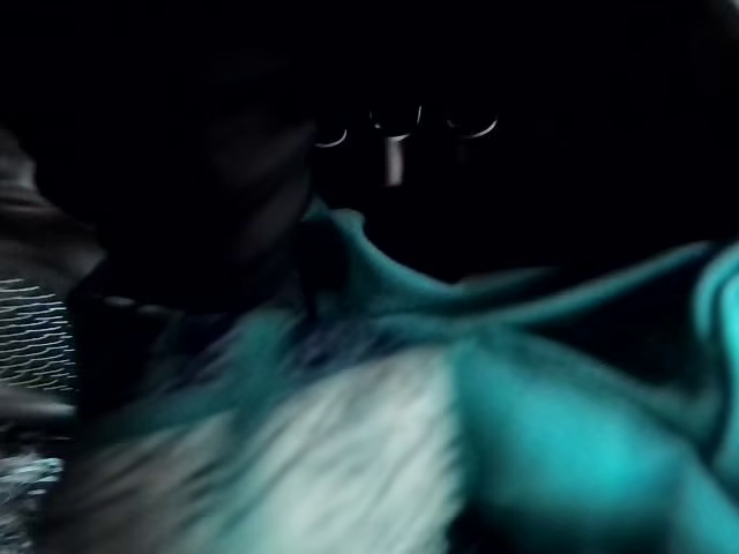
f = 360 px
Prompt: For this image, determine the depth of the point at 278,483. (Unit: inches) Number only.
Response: 1.9

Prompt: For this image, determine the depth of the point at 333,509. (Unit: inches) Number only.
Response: 1.9

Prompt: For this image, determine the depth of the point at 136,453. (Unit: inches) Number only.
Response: 2.1

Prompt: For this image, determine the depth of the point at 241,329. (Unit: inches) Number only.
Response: 2.5

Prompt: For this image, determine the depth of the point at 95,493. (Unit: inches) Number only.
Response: 2.0

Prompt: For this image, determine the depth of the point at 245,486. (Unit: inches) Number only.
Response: 1.9

